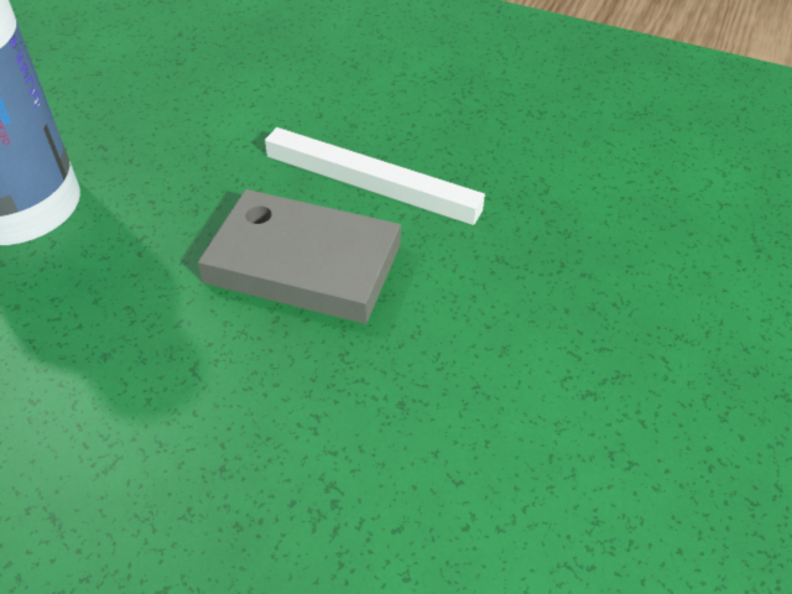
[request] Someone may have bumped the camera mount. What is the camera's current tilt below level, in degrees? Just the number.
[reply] 49
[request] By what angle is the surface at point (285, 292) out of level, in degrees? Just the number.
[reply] 90
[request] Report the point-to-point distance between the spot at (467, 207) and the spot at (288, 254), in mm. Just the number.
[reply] 76
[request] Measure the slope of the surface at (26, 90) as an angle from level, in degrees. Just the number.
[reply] 90
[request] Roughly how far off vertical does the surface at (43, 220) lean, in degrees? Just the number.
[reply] 0
